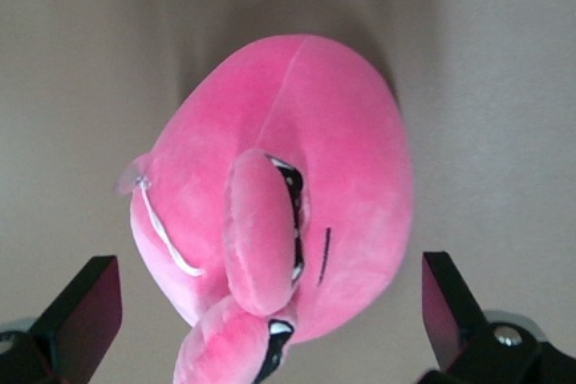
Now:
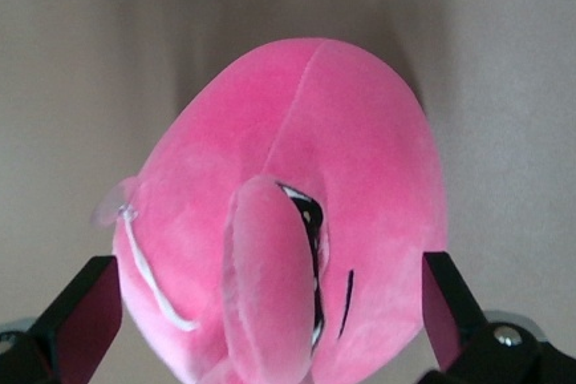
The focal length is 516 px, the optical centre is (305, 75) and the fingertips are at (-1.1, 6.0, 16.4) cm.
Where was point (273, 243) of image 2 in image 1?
[262, 199]
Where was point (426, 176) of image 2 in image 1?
[393, 151]
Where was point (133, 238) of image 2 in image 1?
[148, 203]
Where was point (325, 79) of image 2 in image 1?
[308, 70]
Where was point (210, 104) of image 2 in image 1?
[210, 92]
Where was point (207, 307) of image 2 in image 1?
[211, 257]
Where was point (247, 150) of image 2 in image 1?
[242, 130]
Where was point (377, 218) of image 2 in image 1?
[350, 185]
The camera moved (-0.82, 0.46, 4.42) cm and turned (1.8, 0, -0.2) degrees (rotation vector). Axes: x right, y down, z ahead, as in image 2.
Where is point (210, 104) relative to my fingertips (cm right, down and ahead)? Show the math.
Same point in image 1: (210, 92)
Lens distortion: small
Corrected for the turn = (210, 92) rotated by (-1.8, 0, 0.2) degrees = (210, 108)
Shift in y = 108 − 104 = 4 px, too small to triangulate
Depth ≈ 22.8 cm
Right of the camera = (x − centre x) × depth / focal length = (210 − 305) × 22.8 / 516 = -4.2 cm
Down from the camera = (y − centre y) × depth / focal length = (104 − 75) × 22.8 / 516 = 1.3 cm
Offset = (right, down, depth) − fingertips = (-4.2, 1.3, 22.8) − (-1.1, 6.0, 16.4) = (-3.1, -4.7, 6.4) cm
If I closed now, would that point be between the fingertips? no
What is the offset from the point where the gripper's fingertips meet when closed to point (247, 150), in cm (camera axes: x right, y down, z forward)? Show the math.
Same point in image 1: (242, 130)
Lens distortion: small
Corrected for the turn = (242, 130) rotated by (-1.8, 0, 0.2) degrees = (242, 146)
Shift in x = 242 − 247 = -5 px, too small to triangulate
Depth ≈ 20.3 cm
Right of the camera = (x − centre x) × depth / focal length = (247 − 305) × 20.3 / 516 = -2.3 cm
Down from the camera = (y − centre y) × depth / focal length = (150 − 75) × 20.3 / 516 = 3.0 cm
Offset = (right, down, depth) − fingertips = (-2.3, 3.0, 20.3) − (-1.1, 6.0, 16.4) = (-1.2, -3.0, 3.9) cm
If I closed now, would that point be between the fingertips? no
